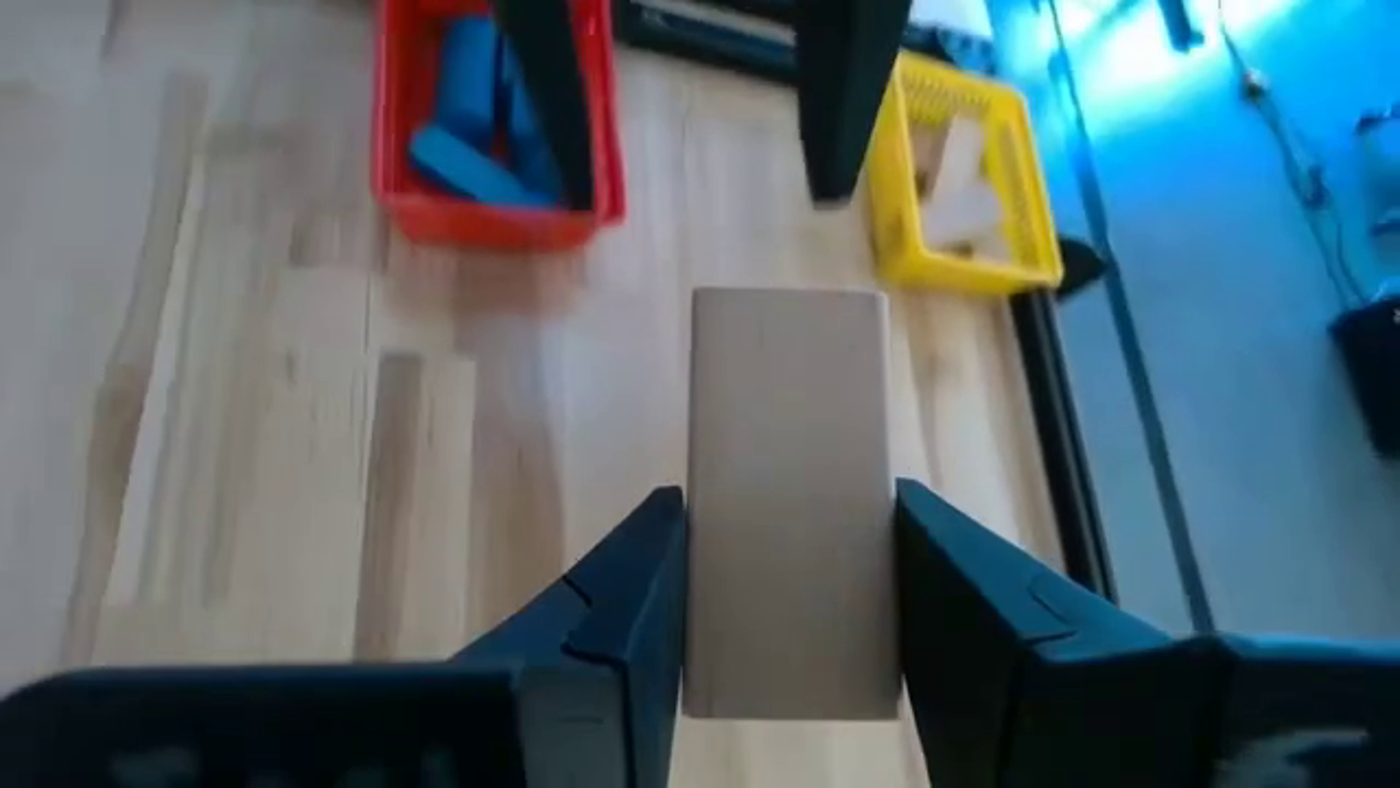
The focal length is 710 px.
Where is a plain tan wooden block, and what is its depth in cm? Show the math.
Position in the image: (790, 620)
Edge pixels: (790, 719), (800, 292)
Apparent size = sqrt((800 - 790)**2 + (719 - 292)**2) = 427 px
True size ~ 6.1 cm
Depth = focal length * true size / apparent size = 710 * 6.1 / 427 = 10.1 cm
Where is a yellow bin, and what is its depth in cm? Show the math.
Position in the image: (930, 95)
Edge pixels: (868, 189), (1038, 158)
Apparent size = sqrt((1038 - 868)**2 + (189 - 158)**2) = 173 px
True size ~ 12.4 cm
Depth = focal length * true size / apparent size = 710 * 12.4 / 173 = 50.9 cm
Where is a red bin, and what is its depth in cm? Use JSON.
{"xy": [440, 217], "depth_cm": 33.2}
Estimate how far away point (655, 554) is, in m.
0.082
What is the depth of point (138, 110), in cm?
32.9
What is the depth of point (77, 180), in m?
0.310
